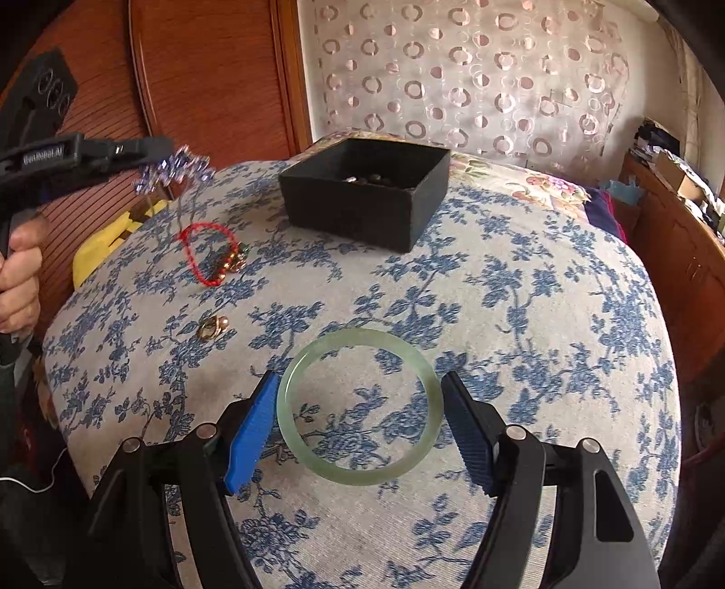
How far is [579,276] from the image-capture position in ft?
0.651

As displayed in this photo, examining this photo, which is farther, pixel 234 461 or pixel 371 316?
pixel 371 316

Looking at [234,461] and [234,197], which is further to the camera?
[234,197]

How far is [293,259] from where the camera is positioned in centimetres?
23.1

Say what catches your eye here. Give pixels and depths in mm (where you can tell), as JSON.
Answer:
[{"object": "bedspread", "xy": [543, 362], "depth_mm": 150}, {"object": "gold ring", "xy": [210, 328]}, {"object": "red cord bracelet", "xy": [210, 253]}, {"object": "bangle", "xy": [360, 406]}, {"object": "box", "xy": [362, 193], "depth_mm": 200}]

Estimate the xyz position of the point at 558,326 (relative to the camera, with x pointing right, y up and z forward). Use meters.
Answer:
(0.144, -0.015, 0.166)

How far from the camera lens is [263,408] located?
95 millimetres

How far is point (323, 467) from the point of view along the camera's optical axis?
9.8cm

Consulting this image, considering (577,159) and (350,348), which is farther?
(577,159)

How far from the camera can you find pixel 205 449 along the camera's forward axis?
0.064m

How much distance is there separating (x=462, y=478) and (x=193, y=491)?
0.119 metres

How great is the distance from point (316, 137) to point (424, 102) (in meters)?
1.001

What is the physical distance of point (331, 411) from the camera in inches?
5.65

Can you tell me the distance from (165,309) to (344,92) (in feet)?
7.418

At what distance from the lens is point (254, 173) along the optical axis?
1.292ft

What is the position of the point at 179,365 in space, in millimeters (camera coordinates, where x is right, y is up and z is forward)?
(-129, -42, 166)

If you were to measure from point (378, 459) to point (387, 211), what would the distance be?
0.168 metres

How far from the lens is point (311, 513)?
10.6cm
